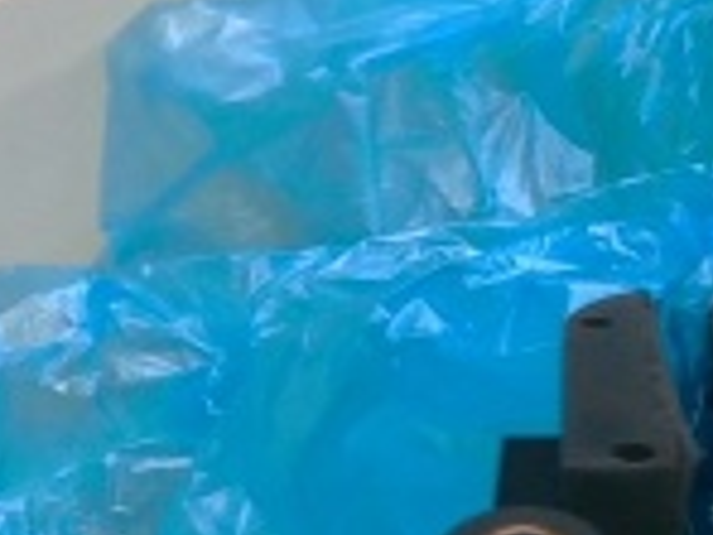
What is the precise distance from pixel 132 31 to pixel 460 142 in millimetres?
75

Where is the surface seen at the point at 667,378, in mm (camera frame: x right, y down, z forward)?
(26, 9, 86)

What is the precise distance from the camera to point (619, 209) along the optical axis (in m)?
0.135

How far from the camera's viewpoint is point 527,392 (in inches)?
4.47

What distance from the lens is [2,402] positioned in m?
0.164

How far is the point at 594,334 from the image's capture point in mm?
95

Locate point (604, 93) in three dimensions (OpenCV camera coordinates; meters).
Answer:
(0.040, -0.028, 0.167)

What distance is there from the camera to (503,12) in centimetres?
17.9

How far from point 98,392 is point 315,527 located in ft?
0.155

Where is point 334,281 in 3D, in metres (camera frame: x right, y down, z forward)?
(-0.002, 0.002, 0.139)

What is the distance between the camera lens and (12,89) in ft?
0.744

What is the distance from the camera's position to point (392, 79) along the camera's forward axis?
0.178 m

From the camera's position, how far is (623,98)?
0.165 m

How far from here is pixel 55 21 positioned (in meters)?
0.229
